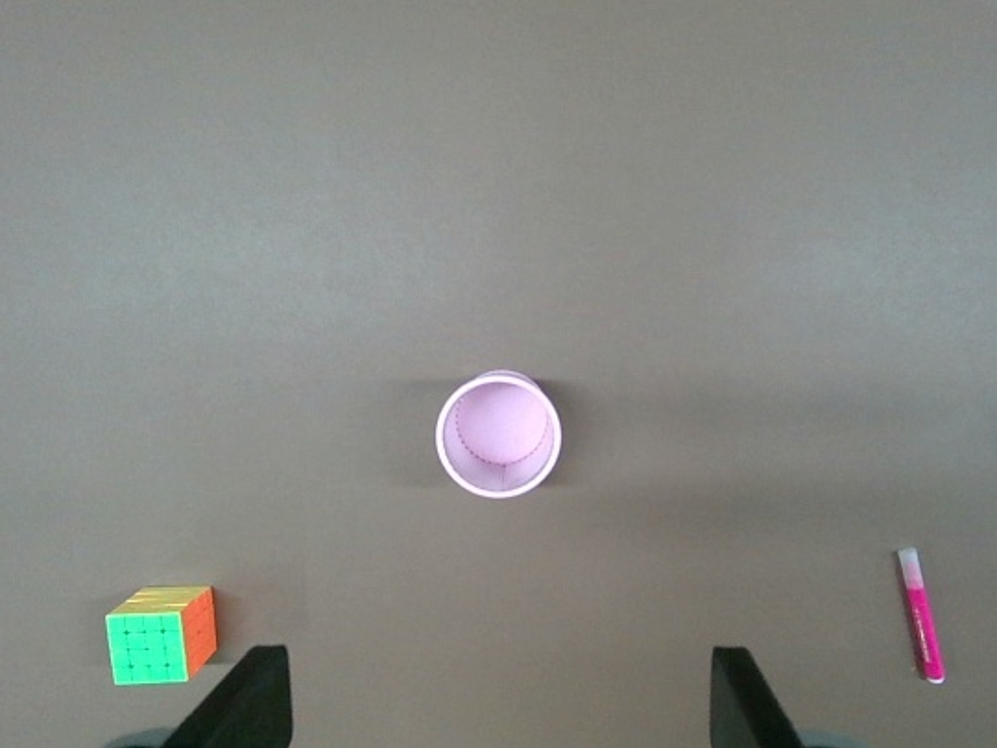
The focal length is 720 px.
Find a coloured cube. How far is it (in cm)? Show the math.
Position in the image: (161, 634)
Edges: (158, 587), (163, 681)
Size in pixels = √((163 − 158)² + (681 − 587)²) = 94 px
True size ≈ 7.9 cm
Depth = focal length × true size ÷ size in pixels = 720 × 7.9 ÷ 94 = 60.5 cm
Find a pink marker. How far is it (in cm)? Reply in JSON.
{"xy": [907, 556], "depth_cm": 64.2}
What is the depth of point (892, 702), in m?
0.664
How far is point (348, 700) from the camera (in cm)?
64.7
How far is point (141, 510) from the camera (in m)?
0.616
